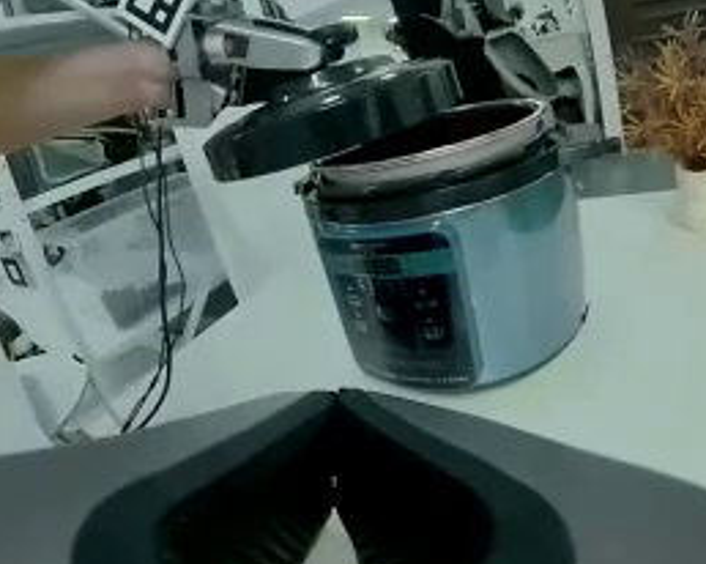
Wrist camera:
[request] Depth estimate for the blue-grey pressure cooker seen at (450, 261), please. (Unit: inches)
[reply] The blue-grey pressure cooker seen at (450, 261) sits about 11 inches away.
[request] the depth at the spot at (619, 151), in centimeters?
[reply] 212 centimeters from the camera.
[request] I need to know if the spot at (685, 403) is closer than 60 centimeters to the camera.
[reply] yes
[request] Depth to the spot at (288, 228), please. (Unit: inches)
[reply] The camera is 45 inches from the spot at (288, 228).
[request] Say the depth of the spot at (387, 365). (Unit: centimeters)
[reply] Somewhere near 35 centimeters.
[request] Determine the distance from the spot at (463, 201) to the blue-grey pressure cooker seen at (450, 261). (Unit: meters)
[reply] About 0.04 meters, straight-line.
